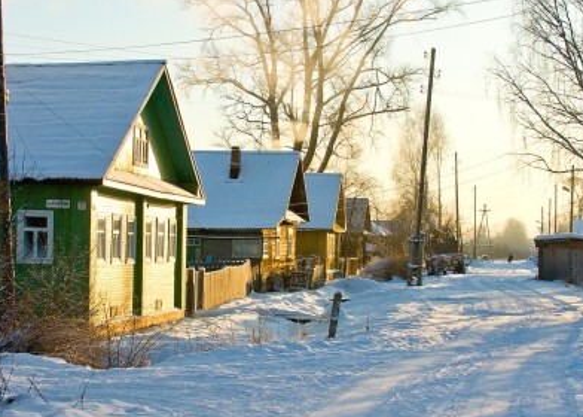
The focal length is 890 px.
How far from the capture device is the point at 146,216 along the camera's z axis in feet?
77.9

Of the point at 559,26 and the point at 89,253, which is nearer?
the point at 89,253

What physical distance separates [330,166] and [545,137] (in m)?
28.3

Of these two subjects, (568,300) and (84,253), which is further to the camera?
(568,300)

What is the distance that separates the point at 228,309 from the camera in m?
27.6

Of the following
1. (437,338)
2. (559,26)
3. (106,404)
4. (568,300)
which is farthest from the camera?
(568,300)

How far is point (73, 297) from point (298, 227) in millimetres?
32248

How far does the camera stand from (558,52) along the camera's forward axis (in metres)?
23.1

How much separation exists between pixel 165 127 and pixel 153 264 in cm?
395

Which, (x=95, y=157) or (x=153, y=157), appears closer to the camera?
(x=95, y=157)

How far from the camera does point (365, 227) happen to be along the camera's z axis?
71.1 m

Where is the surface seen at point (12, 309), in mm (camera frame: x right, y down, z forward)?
(-3190, 1148, 10124)

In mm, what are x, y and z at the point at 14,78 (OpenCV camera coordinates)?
(-7451, -3496, 23728)

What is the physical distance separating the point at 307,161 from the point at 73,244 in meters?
25.1

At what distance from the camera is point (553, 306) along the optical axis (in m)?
28.7

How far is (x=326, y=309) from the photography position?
94.3 feet

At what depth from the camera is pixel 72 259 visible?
19.1 metres

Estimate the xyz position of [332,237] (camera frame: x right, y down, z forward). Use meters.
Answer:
(2.53, 1.80, 55.37)

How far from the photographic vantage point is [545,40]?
917 inches

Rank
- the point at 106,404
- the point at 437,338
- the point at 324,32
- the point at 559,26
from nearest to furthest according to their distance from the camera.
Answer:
the point at 106,404, the point at 437,338, the point at 559,26, the point at 324,32

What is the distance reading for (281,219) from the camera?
38005 mm

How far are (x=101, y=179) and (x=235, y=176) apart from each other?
2243cm

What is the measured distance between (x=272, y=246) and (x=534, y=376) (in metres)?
27.3
